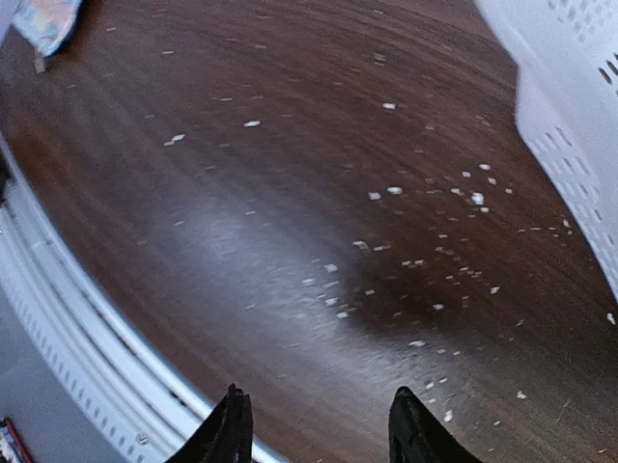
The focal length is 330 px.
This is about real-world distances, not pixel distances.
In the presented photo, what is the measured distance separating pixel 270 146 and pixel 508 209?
0.122 m

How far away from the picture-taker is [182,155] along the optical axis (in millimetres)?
179

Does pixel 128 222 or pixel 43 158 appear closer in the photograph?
pixel 128 222

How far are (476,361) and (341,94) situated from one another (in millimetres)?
150

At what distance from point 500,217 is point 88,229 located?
265 millimetres

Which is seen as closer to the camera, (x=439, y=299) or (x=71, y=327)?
(x=439, y=299)

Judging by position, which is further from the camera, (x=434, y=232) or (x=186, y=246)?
(x=186, y=246)

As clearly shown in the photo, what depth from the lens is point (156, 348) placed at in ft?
0.622

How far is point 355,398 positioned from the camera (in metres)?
0.156

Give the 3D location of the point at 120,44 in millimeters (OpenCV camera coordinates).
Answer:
(-151, -145, 197)

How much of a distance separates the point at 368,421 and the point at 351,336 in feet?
0.170

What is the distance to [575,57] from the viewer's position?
0.120 m

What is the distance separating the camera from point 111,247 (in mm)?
198

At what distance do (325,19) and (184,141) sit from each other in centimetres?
10.7

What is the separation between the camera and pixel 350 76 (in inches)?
6.03

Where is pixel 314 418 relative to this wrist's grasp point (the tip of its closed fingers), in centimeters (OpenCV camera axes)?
(-0.1, 5.1, 7.0)

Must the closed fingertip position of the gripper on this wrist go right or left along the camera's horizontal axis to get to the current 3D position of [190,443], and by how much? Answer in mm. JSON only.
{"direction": "left", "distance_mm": 30}

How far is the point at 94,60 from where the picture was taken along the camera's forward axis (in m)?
0.206

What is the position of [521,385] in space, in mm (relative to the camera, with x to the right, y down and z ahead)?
(108, 81, 133)

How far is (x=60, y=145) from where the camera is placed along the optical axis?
0.216m

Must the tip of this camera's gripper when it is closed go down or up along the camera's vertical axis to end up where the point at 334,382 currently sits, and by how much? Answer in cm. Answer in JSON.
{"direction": "down", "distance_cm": 2.6}

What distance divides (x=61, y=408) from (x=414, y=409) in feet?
1.119

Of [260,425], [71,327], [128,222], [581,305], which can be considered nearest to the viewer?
[581,305]

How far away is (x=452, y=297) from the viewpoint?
5.65 inches

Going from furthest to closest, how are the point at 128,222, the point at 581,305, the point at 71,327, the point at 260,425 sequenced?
the point at 71,327, the point at 128,222, the point at 260,425, the point at 581,305

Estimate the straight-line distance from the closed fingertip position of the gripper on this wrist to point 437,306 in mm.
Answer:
80

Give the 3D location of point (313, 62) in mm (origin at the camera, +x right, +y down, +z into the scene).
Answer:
(0, -88, 158)
